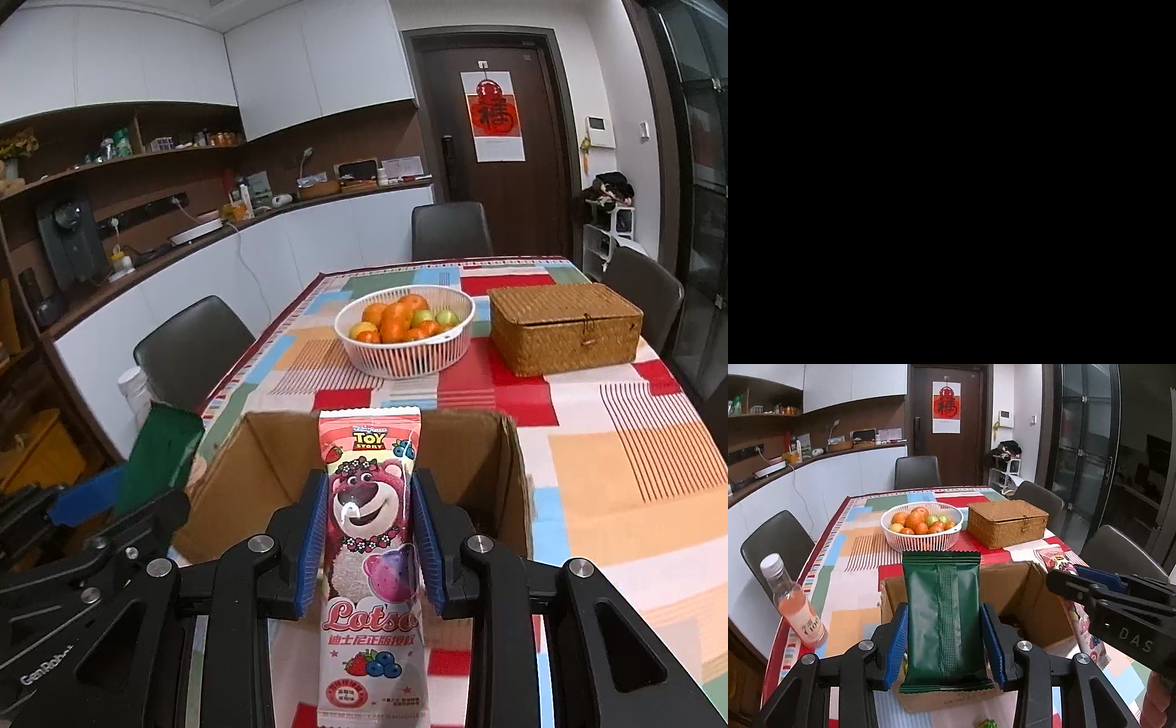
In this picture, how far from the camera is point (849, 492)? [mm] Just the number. 1776
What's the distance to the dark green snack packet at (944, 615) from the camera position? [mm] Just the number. 109
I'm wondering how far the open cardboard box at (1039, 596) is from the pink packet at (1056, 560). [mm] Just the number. 169
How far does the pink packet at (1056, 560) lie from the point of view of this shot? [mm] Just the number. 152
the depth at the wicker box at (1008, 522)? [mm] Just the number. 579
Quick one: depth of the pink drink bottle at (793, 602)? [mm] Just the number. 242
